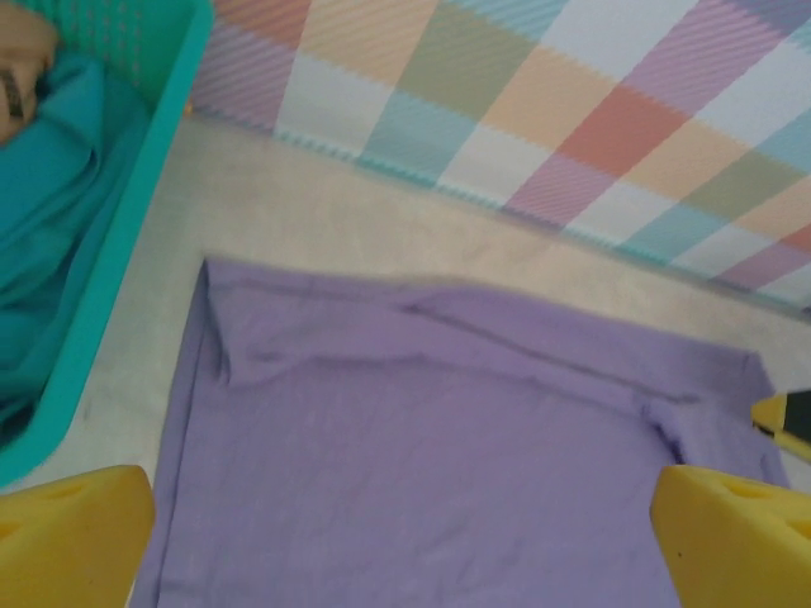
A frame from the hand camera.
Q: Is the right half of the image free of the part of the basket at (150,41)?
A: yes
Q: Suppose someone pokes the basket at (150,41) so it slides left in the picture; does it go toward the centre or away from the centre of the frame?
A: away from the centre
